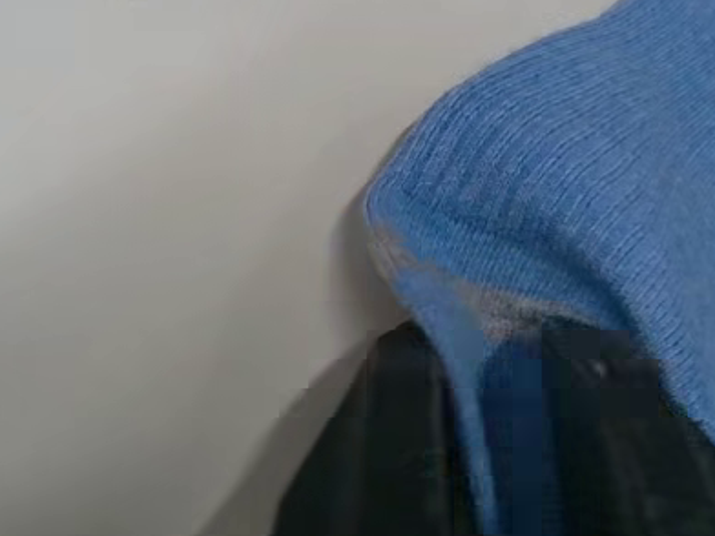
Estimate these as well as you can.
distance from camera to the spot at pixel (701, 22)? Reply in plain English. Maybe 0.153m.
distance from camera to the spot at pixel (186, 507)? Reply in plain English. Maybe 0.085m.
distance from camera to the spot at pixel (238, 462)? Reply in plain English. Maybe 0.088m.
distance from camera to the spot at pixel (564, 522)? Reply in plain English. Maybe 0.076m.
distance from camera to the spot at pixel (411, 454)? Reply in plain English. Maybe 0.067m.
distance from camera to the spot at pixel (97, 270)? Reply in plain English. Maybe 0.093m.
